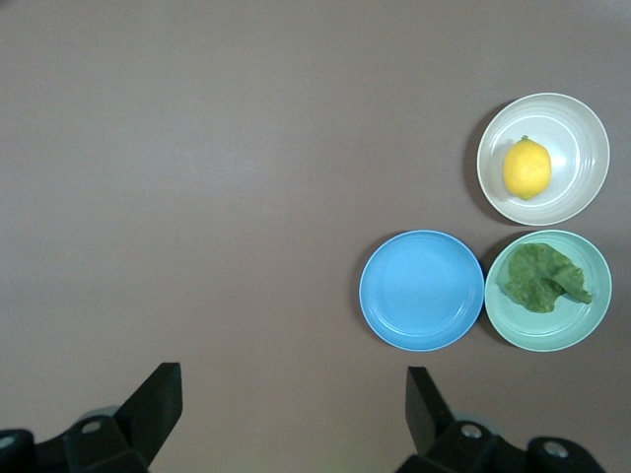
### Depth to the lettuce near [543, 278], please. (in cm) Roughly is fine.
61

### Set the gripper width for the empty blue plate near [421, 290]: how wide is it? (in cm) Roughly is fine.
20

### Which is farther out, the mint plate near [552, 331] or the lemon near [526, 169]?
mint plate

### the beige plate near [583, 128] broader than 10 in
Nope.

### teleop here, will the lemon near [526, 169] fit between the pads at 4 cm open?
Nope.

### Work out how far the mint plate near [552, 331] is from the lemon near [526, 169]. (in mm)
277

